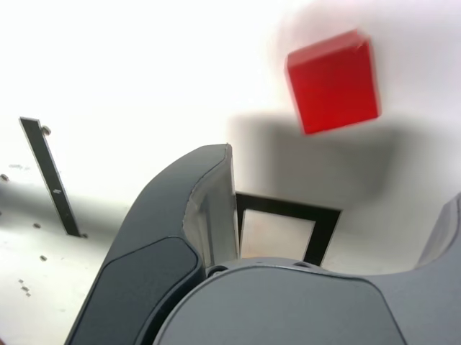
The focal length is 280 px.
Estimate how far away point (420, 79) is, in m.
0.17
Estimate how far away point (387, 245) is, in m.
0.24
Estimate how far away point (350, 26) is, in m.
0.16
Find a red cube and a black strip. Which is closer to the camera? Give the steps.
Red cube: pixel (330, 72), depth ≈ 13.9 cm
Black strip: pixel (31, 126), depth ≈ 25.1 cm
Compare the depths: 13.9 < 25.1
Closer to the camera: red cube
